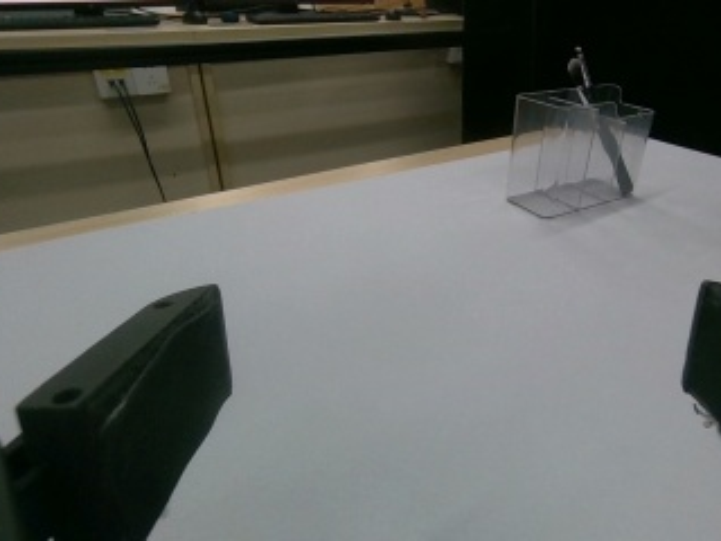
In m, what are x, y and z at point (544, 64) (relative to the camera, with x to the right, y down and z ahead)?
(0.543, -0.610, 1.395)

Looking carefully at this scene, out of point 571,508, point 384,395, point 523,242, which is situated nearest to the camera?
point 571,508

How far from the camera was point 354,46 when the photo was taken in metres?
1.21

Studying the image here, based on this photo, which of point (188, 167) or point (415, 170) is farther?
point (188, 167)

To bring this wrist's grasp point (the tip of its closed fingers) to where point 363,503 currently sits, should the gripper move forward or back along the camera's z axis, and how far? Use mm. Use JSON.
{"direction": "forward", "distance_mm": 92}

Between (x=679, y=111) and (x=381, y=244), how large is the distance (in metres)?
0.99

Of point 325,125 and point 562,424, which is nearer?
point 562,424

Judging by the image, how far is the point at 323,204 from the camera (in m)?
0.48

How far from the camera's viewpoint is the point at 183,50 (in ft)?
3.39

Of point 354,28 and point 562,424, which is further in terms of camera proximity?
point 354,28

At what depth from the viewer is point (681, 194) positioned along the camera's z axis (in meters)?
0.47

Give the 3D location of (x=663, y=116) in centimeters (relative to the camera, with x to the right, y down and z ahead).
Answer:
(70.5, -36.0, 107.0)

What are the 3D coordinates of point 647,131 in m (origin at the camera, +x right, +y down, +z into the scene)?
(0.272, -0.132, 0.438)

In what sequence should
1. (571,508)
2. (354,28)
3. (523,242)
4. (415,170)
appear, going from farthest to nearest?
(354,28) > (415,170) > (523,242) > (571,508)

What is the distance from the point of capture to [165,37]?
4.235 ft

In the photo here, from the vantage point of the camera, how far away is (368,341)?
0.973 feet

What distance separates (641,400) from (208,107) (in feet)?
4.85

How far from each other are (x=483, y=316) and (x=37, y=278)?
0.32 metres

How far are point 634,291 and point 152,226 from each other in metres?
0.40

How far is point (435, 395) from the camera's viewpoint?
0.835ft

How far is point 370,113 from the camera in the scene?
5.747 ft

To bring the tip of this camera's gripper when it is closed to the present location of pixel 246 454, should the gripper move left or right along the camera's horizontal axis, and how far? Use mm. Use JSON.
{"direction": "left", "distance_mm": 72}

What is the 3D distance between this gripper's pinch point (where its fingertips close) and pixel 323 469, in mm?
140

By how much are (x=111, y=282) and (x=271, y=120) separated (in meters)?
1.32

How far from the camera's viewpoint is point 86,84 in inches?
51.22

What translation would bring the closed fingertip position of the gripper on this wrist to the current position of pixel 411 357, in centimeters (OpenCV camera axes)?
(0.9, 4.3, 16.9)

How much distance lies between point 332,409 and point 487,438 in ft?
0.26
